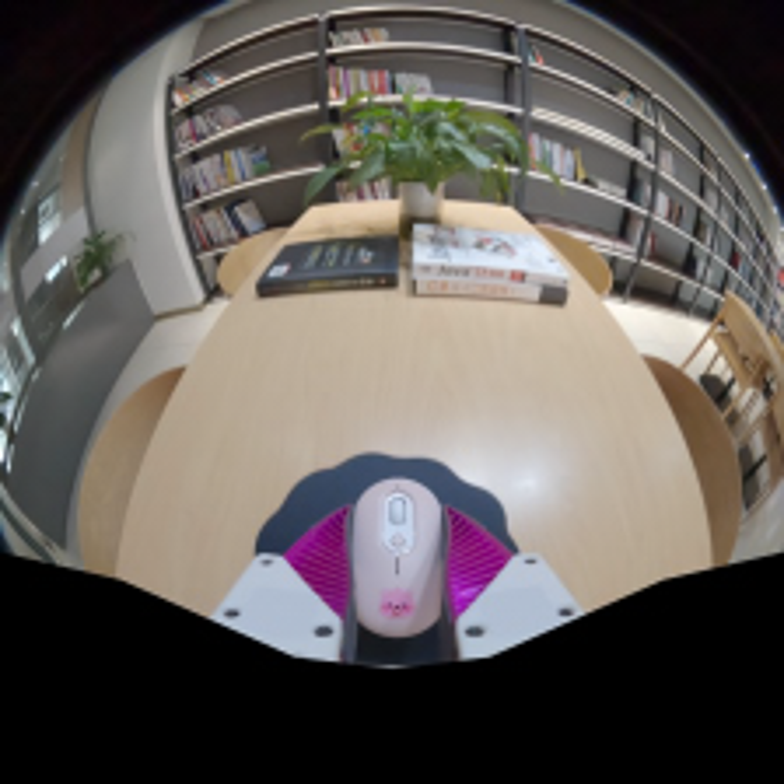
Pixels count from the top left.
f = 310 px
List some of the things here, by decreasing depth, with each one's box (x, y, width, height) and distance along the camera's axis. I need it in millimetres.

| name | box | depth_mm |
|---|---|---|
| white book | [234, 200, 32, 34] | 1697 |
| wooden chair | [217, 228, 70, 70] | 733 |
| wooden chair | [536, 224, 76, 74] | 704 |
| black book | [256, 234, 143, 64] | 490 |
| white book | [413, 224, 157, 63] | 461 |
| white book | [413, 280, 154, 24] | 453 |
| dark gray mouse pad | [256, 455, 262, 210] | 254 |

